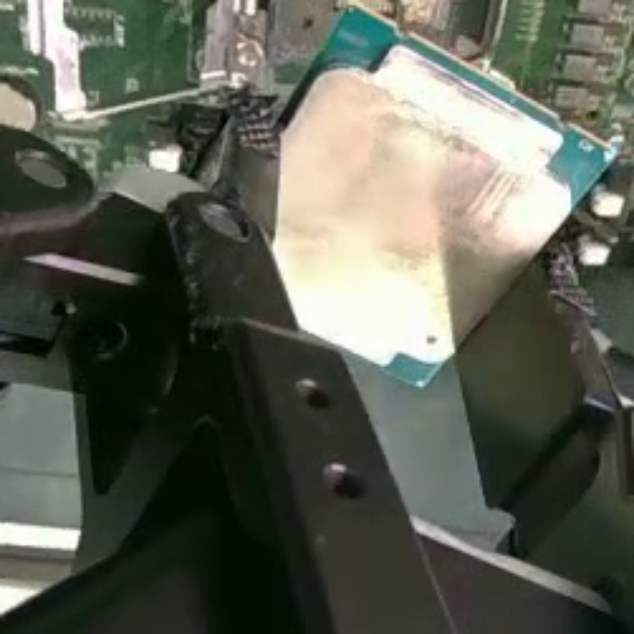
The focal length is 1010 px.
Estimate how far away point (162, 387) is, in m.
0.106
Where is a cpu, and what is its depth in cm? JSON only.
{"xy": [430, 205], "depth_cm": 14.4}
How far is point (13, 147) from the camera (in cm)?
10.4
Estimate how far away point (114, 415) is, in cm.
10.7
